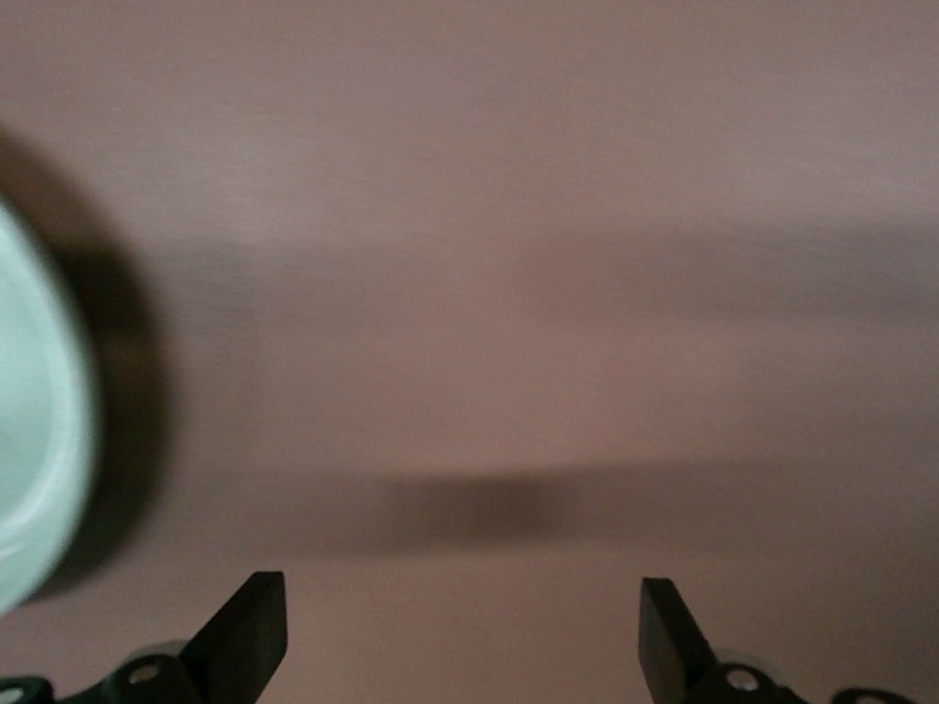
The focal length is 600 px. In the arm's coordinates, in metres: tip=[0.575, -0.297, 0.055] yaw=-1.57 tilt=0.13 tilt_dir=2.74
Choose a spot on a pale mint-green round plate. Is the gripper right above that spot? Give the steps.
Pale mint-green round plate: pixel (56, 465)
Where the gripper would land: (482, 513)
Error right in the picture ≈ -0.154 m
Error up in the picture ≈ 0.023 m
Picture right, in the arm's axes = (cos(yaw), sin(yaw)) = (cos(-1.57), sin(-1.57)) = (0.001, -1.000)
Picture up, in the arm's axes = (-sin(yaw), cos(yaw)) = (1.000, 0.001)
Move = error right × picture right + error up × picture up = -0.154 × (0.001, -1.000) + 0.023 × (1.000, 0.001) = (0.023, 0.154) m
Goal = tip + move = (0.575, -0.297) + (0.023, 0.154) = (0.598, -0.143) m
Distance to move = √(0.023² + 0.154²) = 0.156 m
Lined up (within 0.02 m)? 0.156 ≥ 0.02, so no
